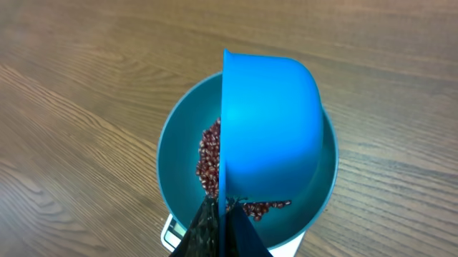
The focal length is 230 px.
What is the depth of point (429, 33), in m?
0.283
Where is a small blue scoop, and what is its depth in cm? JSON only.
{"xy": [270, 103], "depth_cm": 9.8}
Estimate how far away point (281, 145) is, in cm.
9.8
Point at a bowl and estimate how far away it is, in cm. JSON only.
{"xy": [196, 111], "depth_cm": 26.4}
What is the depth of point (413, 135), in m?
0.257
